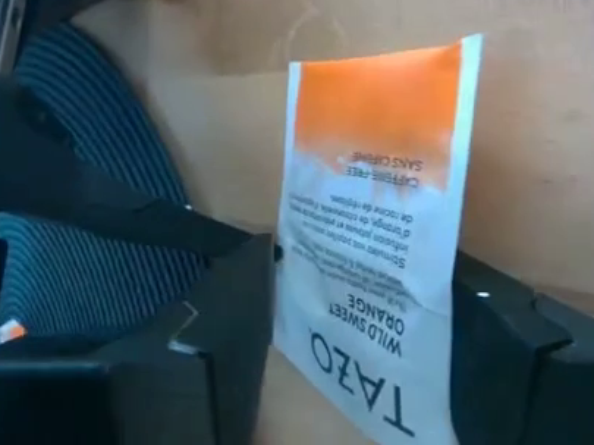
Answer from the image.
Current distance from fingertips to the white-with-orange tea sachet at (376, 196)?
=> 16 millimeters
